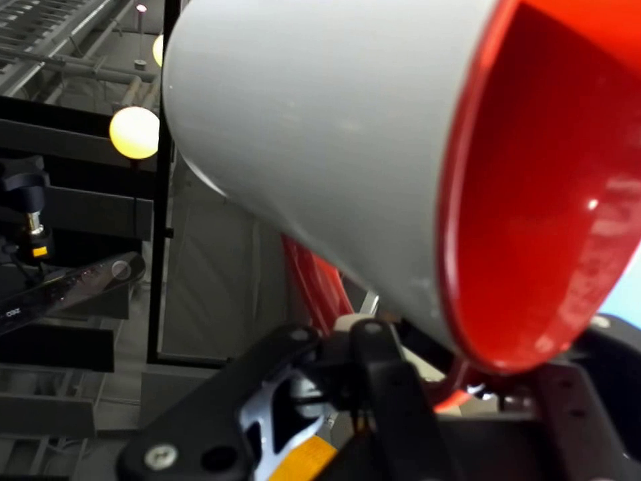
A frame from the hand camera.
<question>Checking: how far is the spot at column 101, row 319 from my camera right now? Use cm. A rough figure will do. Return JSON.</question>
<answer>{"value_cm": 232}</answer>
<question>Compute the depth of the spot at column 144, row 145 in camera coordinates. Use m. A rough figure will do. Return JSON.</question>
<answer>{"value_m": 2.49}</answer>
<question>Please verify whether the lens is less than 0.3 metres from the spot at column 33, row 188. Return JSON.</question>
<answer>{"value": false}</answer>
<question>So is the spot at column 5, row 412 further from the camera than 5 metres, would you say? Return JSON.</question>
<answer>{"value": false}</answer>
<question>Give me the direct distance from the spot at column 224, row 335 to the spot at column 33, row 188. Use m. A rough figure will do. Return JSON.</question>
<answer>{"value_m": 2.10}</answer>
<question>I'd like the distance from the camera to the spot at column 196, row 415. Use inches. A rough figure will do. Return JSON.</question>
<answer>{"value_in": 4}</answer>
